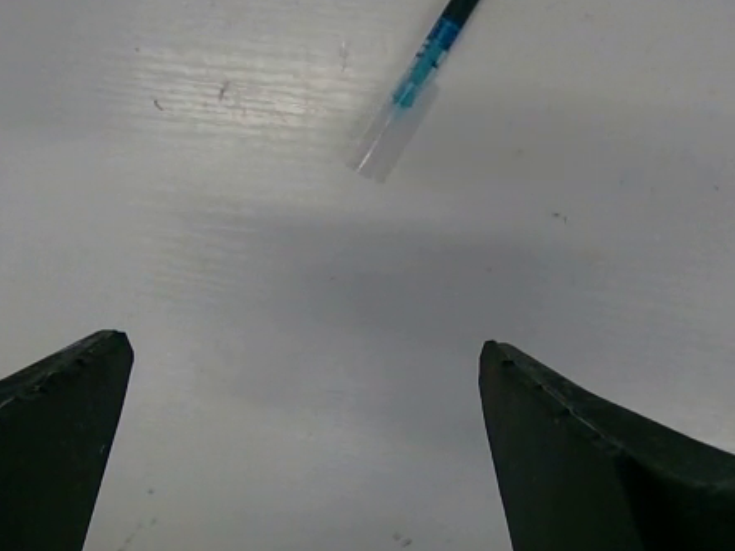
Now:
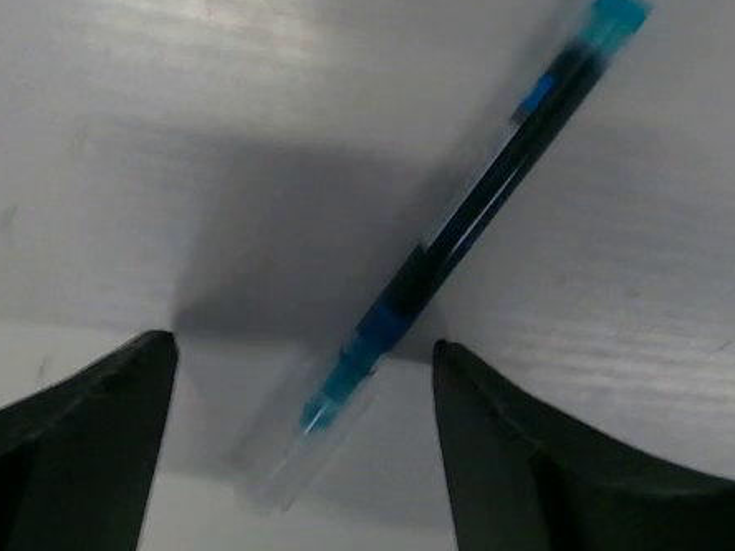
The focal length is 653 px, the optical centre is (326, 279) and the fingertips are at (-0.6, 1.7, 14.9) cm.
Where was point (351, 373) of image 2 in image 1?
[424, 65]
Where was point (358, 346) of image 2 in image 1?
[429, 47]
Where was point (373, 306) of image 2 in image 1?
[437, 21]
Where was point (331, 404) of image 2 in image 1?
[414, 86]
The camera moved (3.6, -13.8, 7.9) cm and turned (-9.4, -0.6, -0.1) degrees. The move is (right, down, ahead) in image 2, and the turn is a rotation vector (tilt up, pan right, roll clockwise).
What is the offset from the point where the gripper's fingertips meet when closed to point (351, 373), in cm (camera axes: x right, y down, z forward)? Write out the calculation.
Match in image 1: (424, 65)
Lens distortion: small
With the camera's turn undone = (424, 65) rotated by (9.4, 0.6, 0.1) degrees = (439, -62)
Shift in y = -62 - 373 = -435 px
Pixels from centre = -62 - 279 = -341 px
Depth = (focal length · move down - pixels from centre · move ahead) / shift = (653 · (-13.8) - (-341) · 7.9) / (-435) = (-9011.4 - (-2693.9)) / (-435) = -6317.5 / (-435) = 14.5 cm
Right of the camera = (x - centre x) · depth / focal length = (351 - 326) · 14.5 / 653 = 0.6 cm
Down from the camera = (y - centre y) · depth / focal length = (373 - 279) · 14.5 / 653 = 2.1 cm
From the fingertips = (right, down, depth) - fingertips = (0.6, 2.1, 14.5) - (-0.6, 1.7, 14.9) = (1.2, 0.4, -0.4) cm
Between the fingers? yes
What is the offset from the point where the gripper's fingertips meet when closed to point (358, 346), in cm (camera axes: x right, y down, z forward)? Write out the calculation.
Match in image 1: (429, 47)
Lens distortion: small
With the camera's turn undone = (429, 47) rotated by (9.4, 0.6, 0.1) degrees = (445, -83)
Shift in y = -83 - 346 = -429 px
Pixels from centre = -83 - 279 = -362 px
Depth = (focal length · move down - pixels from centre · move ahead) / shift = (653 · (-13.8) - (-362) · 7.9) / (-429) = (-9011.4 - (-2859.8)) / (-429) = -6151.6 / (-429) = 14.3 cm
Right of the camera = (x - centre x) · depth / focal length = (358 - 326) · 14.3 / 653 = 0.7 cm
Down from the camera = (y - centre y) · depth / focal length = (346 - 279) · 14.3 / 653 = 1.5 cm
From the fingertips = (right, down, depth) - fingertips = (0.7, 1.5, 14.3) - (-0.6, 1.7, 14.9) = (1.3, -0.2, -0.6) cm
Between the fingers? yes
